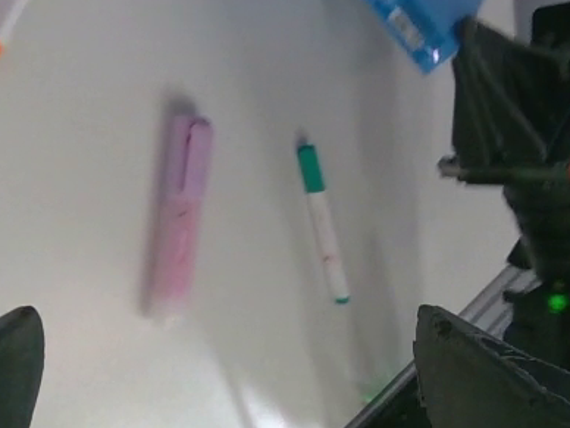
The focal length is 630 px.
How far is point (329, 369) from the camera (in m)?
0.478
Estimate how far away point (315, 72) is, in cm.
40.6
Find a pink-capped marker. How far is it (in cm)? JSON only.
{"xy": [190, 144], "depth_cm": 33.6}
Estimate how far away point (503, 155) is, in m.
0.327
